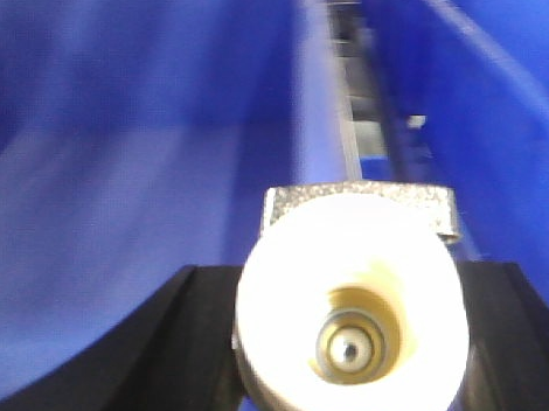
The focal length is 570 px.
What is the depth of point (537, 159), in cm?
36.4
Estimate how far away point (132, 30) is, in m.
0.576
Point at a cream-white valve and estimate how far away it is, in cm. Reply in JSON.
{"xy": [351, 339], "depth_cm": 9.6}
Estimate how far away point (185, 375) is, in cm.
8.0
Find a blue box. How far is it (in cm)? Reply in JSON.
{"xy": [148, 102], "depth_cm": 60.6}
